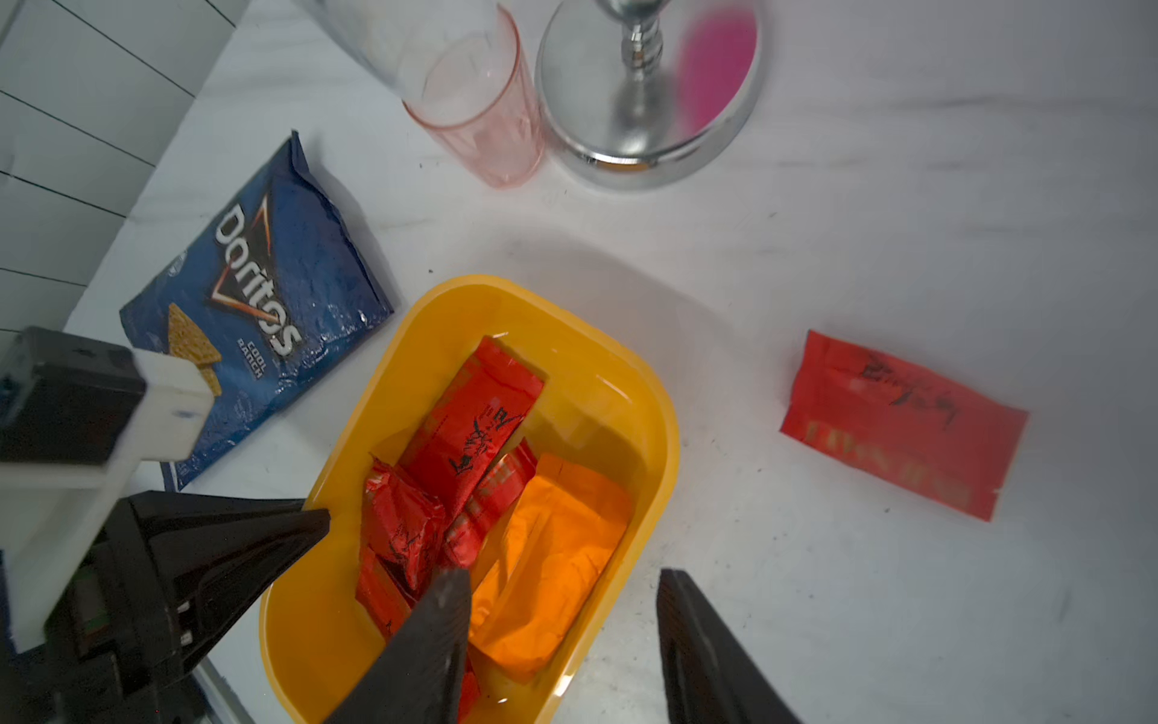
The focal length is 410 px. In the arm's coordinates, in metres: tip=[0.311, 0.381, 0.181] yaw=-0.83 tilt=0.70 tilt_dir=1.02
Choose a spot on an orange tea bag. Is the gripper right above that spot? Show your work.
Orange tea bag: at (573, 508)
Going straight down, the gripper lands at: (624, 513)
Offset right in the picture ≈ -0.026 m
Offset up in the picture ≈ 0.003 m
Picture right, in the arm's axes = (cos(yaw), sin(yaw)) = (cos(-0.83), sin(-0.83)) = (0.675, -0.738)
Picture up, in the arm's axes = (-sin(yaw), cos(yaw)) = (0.738, 0.675)
Move = offset right * picture right + offset up * picture up = -0.026 * (0.675, -0.738) + 0.003 * (0.738, 0.675) = (-0.015, 0.021) m
Target = tip + move = (0.311, 0.381) + (-0.015, 0.021) = (0.296, 0.402) m
Distance to move = sqrt((-0.015)^2 + 0.021^2) = 0.026 m
Lined up (within 0.02 m)? 0.026 >= 0.02, so no
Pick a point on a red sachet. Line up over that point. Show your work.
Red sachet: at (906, 426)
Going straight down, the gripper lands at: (624, 513)
Offset right in the picture ≈ 0.142 m
Offset up in the picture ≈ 0.043 m
Picture right, in the arm's axes = (cos(yaw), sin(yaw)) = (cos(-0.83), sin(-0.83)) = (0.675, -0.738)
Picture up, in the arm's axes = (-sin(yaw), cos(yaw)) = (0.738, 0.675)
Move = offset right * picture right + offset up * picture up = 0.142 * (0.675, -0.738) + 0.043 * (0.738, 0.675) = (0.128, -0.076) m
Target = tip + move = (0.311, 0.381) + (0.128, -0.076) = (0.439, 0.305) m
Distance to move = sqrt(0.128^2 + (-0.076)^2) = 0.149 m
Lined up to begin with (within 0.02 m)? 0.149 >= 0.02, so no
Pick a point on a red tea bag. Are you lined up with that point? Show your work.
Red tea bag: at (496, 493)
Going straight down, the gripper lands at: (624, 513)
Offset right in the picture ≈ -0.080 m
Offset up in the picture ≈ 0.006 m
Picture right, in the arm's axes = (cos(yaw), sin(yaw)) = (cos(-0.83), sin(-0.83)) = (0.675, -0.738)
Picture up, in the arm's axes = (-sin(yaw), cos(yaw)) = (0.738, 0.675)
Move = offset right * picture right + offset up * picture up = -0.080 * (0.675, -0.738) + 0.006 * (0.738, 0.675) = (-0.050, 0.063) m
Target = tip + move = (0.311, 0.381) + (-0.050, 0.063) = (0.261, 0.444) m
Distance to move = sqrt((-0.050)^2 + 0.063^2) = 0.080 m
Lined up (within 0.02 m)? 0.080 >= 0.02, so no
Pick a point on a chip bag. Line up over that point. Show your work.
Chip bag: at (267, 300)
Going straight down, the gripper lands at: (624, 513)
Offset right in the picture ≈ -0.269 m
Offset up in the picture ≈ 0.133 m
Picture right, in the arm's axes = (cos(yaw), sin(yaw)) = (cos(-0.83), sin(-0.83)) = (0.675, -0.738)
Picture up, in the arm's axes = (-sin(yaw), cos(yaw)) = (0.738, 0.675)
Move = offset right * picture right + offset up * picture up = -0.269 * (0.675, -0.738) + 0.133 * (0.738, 0.675) = (-0.083, 0.288) m
Target = tip + move = (0.311, 0.381) + (-0.083, 0.288) = (0.228, 0.669) m
Distance to move = sqrt((-0.083)^2 + 0.288^2) = 0.300 m
Lined up to begin with (within 0.02 m)? 0.300 >= 0.02, so no
